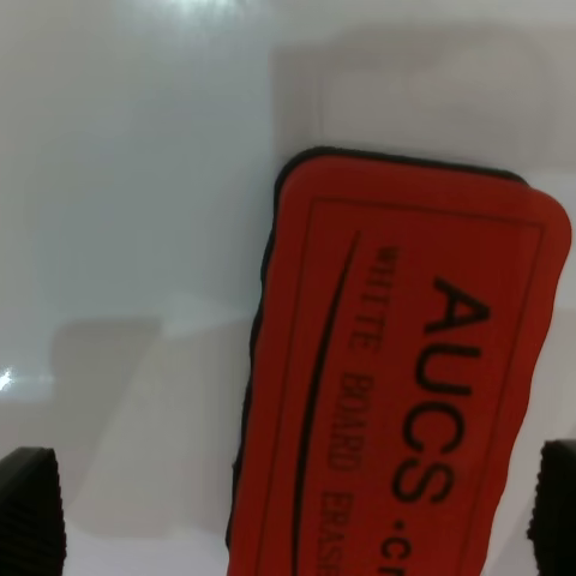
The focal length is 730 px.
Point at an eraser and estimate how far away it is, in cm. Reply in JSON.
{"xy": [400, 373], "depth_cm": 14.2}
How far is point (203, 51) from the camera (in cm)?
13.5
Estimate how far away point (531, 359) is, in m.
0.140
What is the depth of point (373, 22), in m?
0.133
